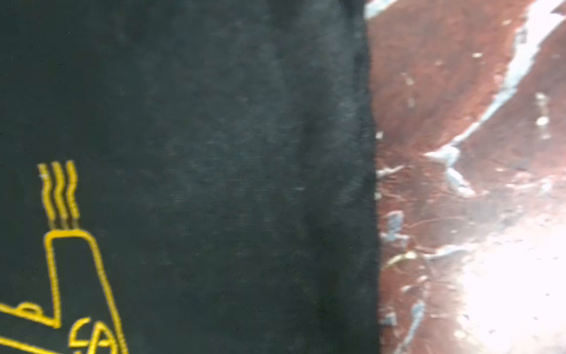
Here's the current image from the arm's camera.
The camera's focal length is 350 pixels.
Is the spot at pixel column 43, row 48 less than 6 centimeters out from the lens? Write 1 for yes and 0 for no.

0

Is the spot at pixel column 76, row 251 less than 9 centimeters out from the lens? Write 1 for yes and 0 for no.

0

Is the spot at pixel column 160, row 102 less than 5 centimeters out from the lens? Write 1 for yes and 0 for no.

0

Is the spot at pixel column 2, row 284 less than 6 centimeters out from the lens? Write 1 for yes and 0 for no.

0

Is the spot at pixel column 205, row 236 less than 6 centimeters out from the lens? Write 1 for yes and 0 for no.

0

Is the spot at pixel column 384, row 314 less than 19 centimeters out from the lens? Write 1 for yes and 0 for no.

1

